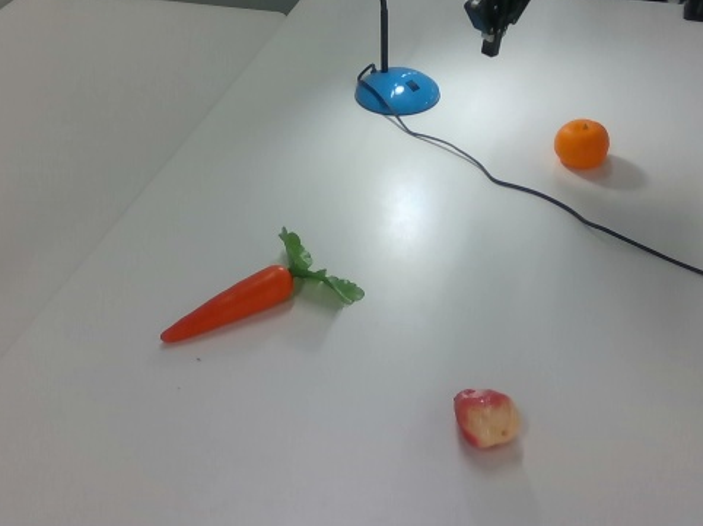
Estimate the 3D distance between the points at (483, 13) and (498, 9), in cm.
3.0
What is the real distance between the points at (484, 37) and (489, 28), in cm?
3.2
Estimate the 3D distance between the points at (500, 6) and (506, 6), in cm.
2.5
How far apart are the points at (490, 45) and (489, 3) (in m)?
0.08
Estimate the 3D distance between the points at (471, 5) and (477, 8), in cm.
1.1
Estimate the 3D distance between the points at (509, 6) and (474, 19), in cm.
5.7
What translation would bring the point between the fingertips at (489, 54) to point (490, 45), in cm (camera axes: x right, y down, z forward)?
-0.2, -0.9, -2.1
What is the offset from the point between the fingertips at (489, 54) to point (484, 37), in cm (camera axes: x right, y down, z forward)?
-1.1, -2.1, -2.4
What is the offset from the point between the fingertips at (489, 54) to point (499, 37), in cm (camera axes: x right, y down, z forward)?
1.0, -2.0, -2.5
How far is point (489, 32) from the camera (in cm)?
123.8
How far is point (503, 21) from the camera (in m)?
1.25
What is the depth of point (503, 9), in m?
1.23
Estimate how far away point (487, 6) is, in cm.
122.2
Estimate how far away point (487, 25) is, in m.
1.23
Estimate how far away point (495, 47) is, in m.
1.27
